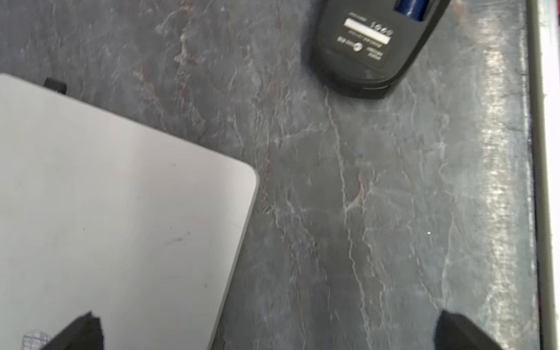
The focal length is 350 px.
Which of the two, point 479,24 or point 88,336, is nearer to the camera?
point 88,336

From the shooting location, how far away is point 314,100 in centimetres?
20.2

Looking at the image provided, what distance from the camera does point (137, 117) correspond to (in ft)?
0.749

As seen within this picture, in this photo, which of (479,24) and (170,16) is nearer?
(479,24)

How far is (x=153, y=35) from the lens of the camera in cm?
22.5

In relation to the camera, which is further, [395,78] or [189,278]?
[189,278]

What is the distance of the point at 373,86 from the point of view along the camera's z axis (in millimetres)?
178

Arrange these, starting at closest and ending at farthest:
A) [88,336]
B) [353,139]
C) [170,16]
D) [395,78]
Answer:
[88,336]
[395,78]
[353,139]
[170,16]

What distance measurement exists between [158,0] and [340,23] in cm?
12.9

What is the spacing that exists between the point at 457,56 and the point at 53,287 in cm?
28.1

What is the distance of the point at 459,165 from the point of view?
187 mm

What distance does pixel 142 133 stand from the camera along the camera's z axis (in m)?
0.213

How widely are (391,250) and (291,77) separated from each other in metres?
0.106

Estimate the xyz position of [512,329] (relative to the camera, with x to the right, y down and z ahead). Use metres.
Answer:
(0.112, 0.069, 0.183)

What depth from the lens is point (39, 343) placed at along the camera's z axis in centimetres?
23.7

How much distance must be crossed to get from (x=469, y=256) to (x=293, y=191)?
0.094 m

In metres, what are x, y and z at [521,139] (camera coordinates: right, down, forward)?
(0.121, -0.017, 0.180)

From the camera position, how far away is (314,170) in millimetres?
202

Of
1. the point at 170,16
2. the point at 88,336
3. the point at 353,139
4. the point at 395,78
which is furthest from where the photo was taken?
the point at 170,16

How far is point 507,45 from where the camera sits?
0.594ft

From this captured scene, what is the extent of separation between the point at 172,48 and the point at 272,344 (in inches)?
7.09

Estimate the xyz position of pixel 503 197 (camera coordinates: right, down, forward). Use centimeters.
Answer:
(11.1, 1.0, 18.3)

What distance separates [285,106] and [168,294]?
0.124 m
